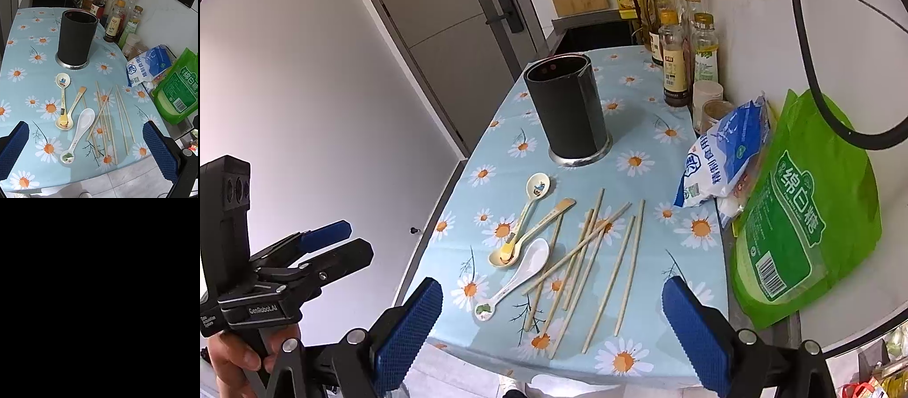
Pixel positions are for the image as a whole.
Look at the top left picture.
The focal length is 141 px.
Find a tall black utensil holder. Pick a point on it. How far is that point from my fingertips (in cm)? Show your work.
Where the fingertips would meet: at (87, 120), depth ≈ 13.1 cm
Tall black utensil holder: at (76, 38), depth ≈ 37.8 cm
Forward = object depth − fingertip depth = 37.8 − 13.1 = 24.7 cm
Right of the fingertips ≈ -3.0 cm
Down from the fingertips ≈ -16.0 cm
Total distance = √(forward² + right² + down²) = √(24.7² + (-3.0)² + (-16.0)²) = 29.6 cm
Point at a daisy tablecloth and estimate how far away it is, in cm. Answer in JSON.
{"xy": [23, 77], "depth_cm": 39.1}
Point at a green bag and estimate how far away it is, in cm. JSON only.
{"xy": [187, 86], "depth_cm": 33.1}
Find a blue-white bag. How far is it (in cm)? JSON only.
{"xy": [149, 65], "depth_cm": 44.7}
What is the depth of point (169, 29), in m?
0.400
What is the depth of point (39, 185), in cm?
22.0
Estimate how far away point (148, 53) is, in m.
0.451
